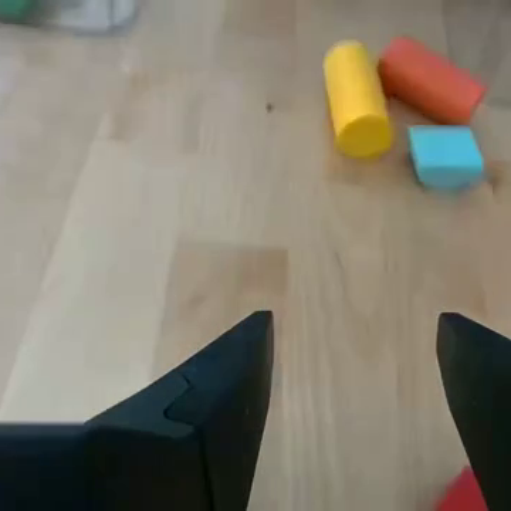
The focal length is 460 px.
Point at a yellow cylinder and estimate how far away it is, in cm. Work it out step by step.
Location: (362, 129)
Edges: (330, 103), (382, 95)
Size in the image = √((382 - 330)² + (103 - 95)²) = 53 px
Actual size ≈ 2.7 cm
Depth = focal length × actual size / size in the image = 460 × 2.7 / 53 = 23.4 cm
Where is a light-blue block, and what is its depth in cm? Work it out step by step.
Location: (447, 158)
Edges: (446, 127), (446, 189)
Size in the image = 189 - 127 = 62 px
Actual size ≈ 3.3 cm
Depth = focal length × actual size / size in the image = 460 × 3.3 / 62 = 24.5 cm
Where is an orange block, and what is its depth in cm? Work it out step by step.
Location: (422, 78)
Edges: (383, 56), (473, 109)
Size in the image = √((473 - 383)² + (109 - 56)²) = 104 px
Actual size ≈ 6.0 cm
Depth = focal length × actual size / size in the image = 460 × 6.0 / 104 = 26.5 cm
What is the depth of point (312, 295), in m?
0.196
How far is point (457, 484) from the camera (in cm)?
16.4
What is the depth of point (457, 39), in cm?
32.9
